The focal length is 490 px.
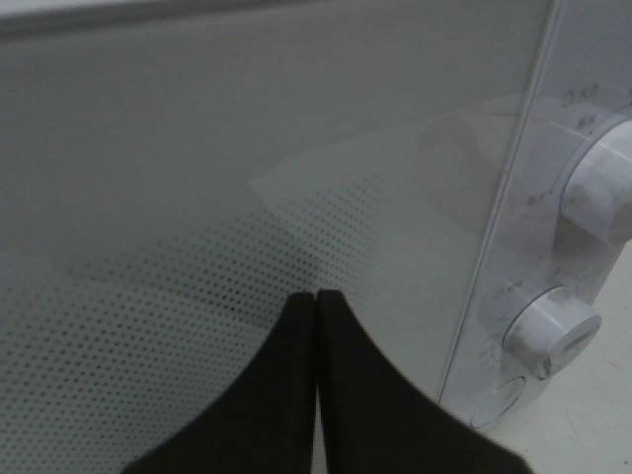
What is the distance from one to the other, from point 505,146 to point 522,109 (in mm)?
13

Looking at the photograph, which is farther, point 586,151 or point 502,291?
point 502,291

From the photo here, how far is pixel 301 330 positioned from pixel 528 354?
184 millimetres

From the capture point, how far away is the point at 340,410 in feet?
0.233

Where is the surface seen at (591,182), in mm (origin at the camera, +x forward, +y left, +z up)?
(188, -106, 13)

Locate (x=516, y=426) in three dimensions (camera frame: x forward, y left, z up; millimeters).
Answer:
(362, -149, -155)

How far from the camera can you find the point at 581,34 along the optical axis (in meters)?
0.150

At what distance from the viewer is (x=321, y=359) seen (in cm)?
9.7

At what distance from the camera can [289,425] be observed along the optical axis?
0.067 metres

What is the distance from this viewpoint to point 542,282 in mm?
238

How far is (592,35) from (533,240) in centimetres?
8.7

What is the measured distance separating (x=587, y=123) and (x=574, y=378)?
28.8 centimetres

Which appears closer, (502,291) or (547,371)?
(502,291)

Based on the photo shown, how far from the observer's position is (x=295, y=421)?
6.9cm

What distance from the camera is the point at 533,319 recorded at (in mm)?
240

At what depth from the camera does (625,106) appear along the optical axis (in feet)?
0.610

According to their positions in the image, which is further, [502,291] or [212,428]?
[502,291]

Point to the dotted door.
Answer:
(198, 197)
